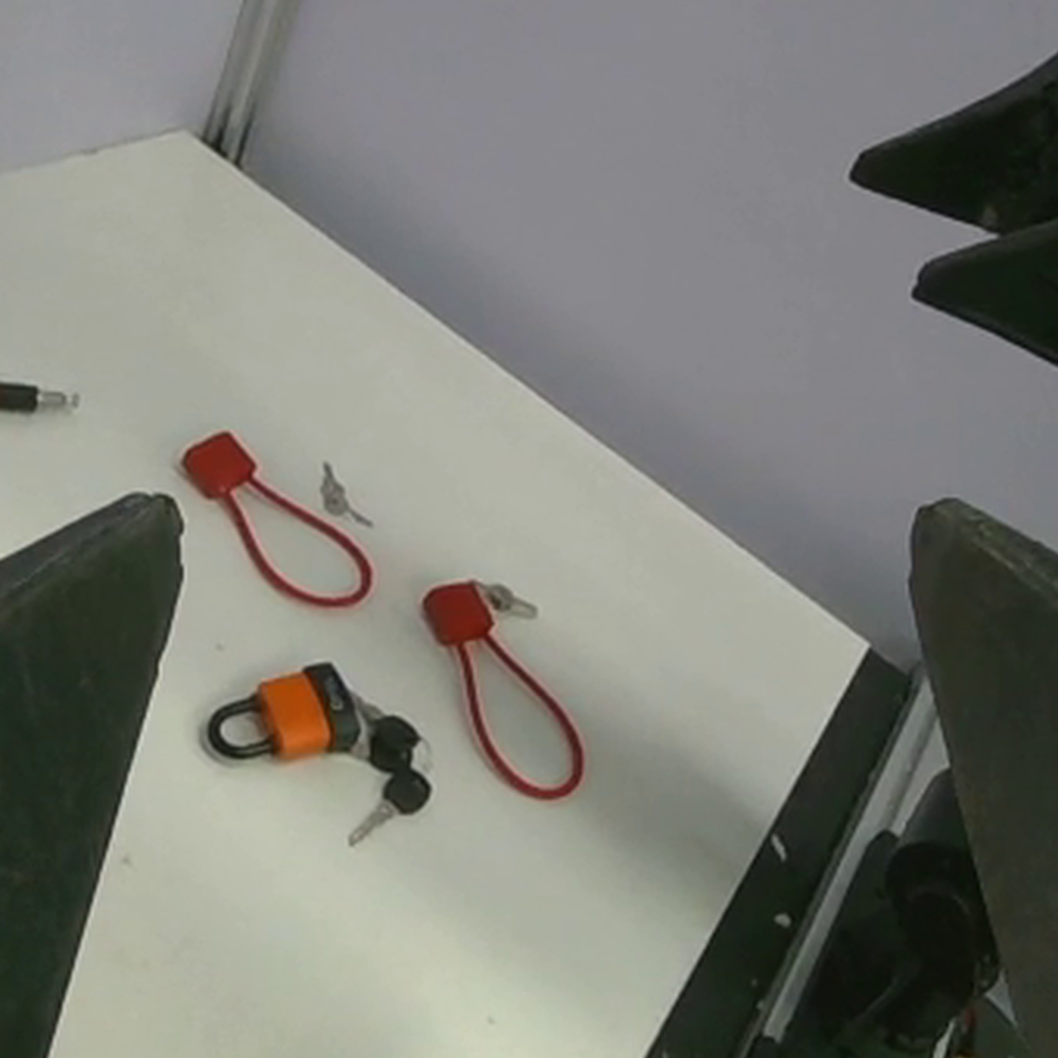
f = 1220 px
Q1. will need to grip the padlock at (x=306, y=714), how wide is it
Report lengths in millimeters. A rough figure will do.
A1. approx. 41 mm

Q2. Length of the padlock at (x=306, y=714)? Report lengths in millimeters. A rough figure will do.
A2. approx. 75 mm

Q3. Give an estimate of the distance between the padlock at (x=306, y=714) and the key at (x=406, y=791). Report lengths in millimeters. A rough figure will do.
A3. approx. 65 mm

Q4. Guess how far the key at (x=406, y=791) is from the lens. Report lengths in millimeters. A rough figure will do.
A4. approx. 617 mm

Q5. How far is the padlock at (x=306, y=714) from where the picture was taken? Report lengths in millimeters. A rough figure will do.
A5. approx. 610 mm

